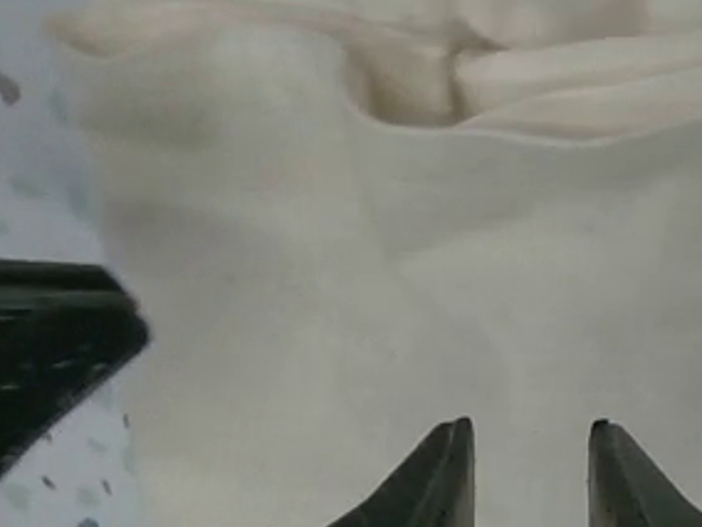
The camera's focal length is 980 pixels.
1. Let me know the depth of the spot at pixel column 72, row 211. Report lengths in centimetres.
30.7
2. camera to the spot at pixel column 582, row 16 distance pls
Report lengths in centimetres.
19.8
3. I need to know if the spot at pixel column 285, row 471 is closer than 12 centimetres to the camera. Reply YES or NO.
NO.
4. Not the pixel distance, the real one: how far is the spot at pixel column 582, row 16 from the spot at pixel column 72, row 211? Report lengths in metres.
0.171
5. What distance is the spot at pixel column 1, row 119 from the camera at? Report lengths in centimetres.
31.3
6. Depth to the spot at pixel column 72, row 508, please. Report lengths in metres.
0.352
